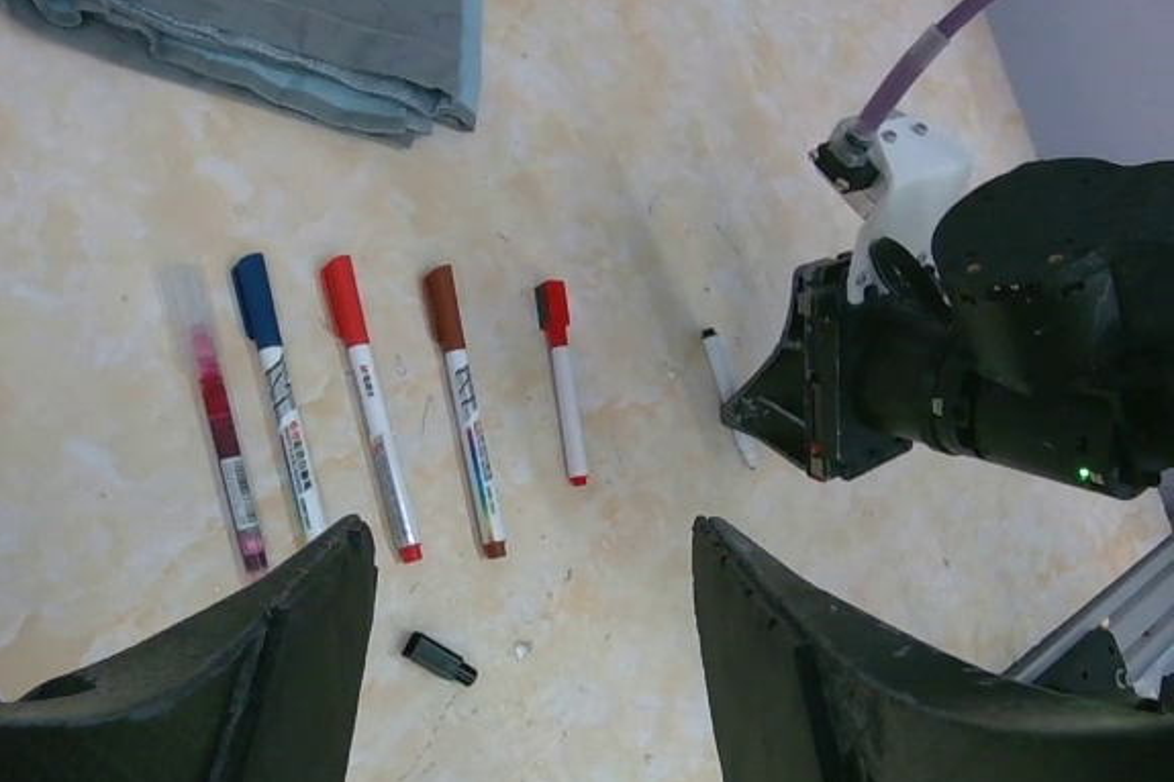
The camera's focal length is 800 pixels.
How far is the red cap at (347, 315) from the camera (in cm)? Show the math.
Physical size ≈ 4.0 cm
Endpoints: (334, 259), (355, 347)
Apparent size = √((355 - 334)² + (347 - 259)²) = 90 px
Distance from the camera = focal length × physical size / apparent size = 800 × 4.0 / 90 = 35.6 cm
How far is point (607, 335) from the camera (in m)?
0.430
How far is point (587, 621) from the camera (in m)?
0.397
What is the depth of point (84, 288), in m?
0.318
